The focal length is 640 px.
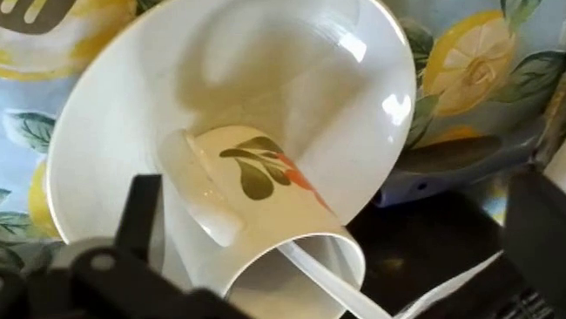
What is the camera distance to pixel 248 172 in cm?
32.8

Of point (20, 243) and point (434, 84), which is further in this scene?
point (434, 84)

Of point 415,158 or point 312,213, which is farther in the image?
point 415,158

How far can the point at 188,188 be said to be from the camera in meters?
0.30

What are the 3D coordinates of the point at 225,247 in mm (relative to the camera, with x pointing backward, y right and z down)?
(-304, -28, 42)

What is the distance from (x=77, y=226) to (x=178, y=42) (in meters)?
0.12

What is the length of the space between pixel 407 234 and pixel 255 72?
0.562ft

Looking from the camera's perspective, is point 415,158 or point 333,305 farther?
point 415,158

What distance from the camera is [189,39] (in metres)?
0.32

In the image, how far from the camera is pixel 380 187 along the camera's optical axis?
1.437 ft

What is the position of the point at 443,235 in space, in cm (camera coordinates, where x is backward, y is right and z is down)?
(-45.0, 10.7, 5.1)

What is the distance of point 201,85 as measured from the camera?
0.34 metres

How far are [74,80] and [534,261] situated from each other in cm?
23.9

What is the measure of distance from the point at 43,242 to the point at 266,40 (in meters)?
0.18

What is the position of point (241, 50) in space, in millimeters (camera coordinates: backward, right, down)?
(-339, -23, -59)

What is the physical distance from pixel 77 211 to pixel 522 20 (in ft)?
1.01

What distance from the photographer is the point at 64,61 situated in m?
0.31

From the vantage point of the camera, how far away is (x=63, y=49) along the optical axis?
0.995 feet

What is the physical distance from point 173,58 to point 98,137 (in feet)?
0.19

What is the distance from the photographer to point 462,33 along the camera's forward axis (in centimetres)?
41.5

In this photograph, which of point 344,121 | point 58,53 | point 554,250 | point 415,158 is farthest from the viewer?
point 415,158

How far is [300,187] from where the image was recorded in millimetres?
330

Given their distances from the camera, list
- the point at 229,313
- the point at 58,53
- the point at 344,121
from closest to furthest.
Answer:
the point at 229,313 < the point at 58,53 < the point at 344,121
